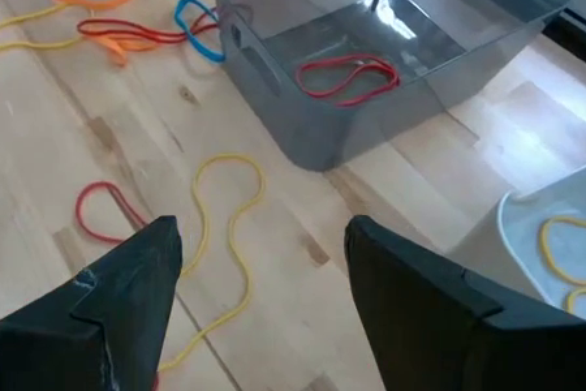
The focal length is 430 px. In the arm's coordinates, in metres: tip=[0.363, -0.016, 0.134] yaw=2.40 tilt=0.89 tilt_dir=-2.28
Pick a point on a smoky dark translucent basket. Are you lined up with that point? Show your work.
Smoky dark translucent basket: pixel (388, 43)
Going straight down, the gripper lands at: (259, 331)
Offset right in the picture ≈ 0.109 m
Offset up in the picture ≈ 0.217 m
Picture right, in the arm's axes = (cos(yaw), sin(yaw)) = (cos(2.40), sin(2.40)) = (-0.737, 0.675)
Picture up, in the arm's axes = (-sin(yaw), cos(yaw)) = (-0.675, -0.737)
Move = offset right × picture right + offset up × picture up = 0.109 × (-0.737, 0.675) + 0.217 × (-0.675, -0.737) = (-0.227, -0.086) m
Target = tip + move = (0.363, -0.016) + (-0.227, -0.086) = (0.136, -0.102) m
Length of the move = √((-0.227)² + (-0.086)²) = 0.243 m
Lined up (within 0.02 m)? 0.243 ≥ 0.02, so no
